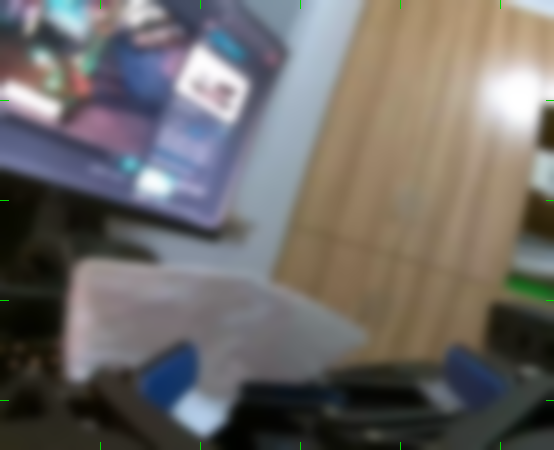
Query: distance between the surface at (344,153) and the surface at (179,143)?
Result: 104.4 centimetres.
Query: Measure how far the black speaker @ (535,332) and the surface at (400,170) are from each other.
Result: 129.5 centimetres.
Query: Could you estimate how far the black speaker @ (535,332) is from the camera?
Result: 17.5 centimetres.
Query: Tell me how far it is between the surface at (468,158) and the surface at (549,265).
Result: 51.2 centimetres.
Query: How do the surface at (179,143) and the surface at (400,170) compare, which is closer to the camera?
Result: The surface at (179,143).
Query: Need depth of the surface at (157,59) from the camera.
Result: 45.3 centimetres.
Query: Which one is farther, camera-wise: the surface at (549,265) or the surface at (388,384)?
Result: The surface at (549,265).
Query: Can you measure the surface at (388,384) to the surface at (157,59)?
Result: 45.1 centimetres.
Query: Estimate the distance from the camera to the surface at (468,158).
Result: 132.3 centimetres.
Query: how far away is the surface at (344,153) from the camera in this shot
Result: 147.9 centimetres.
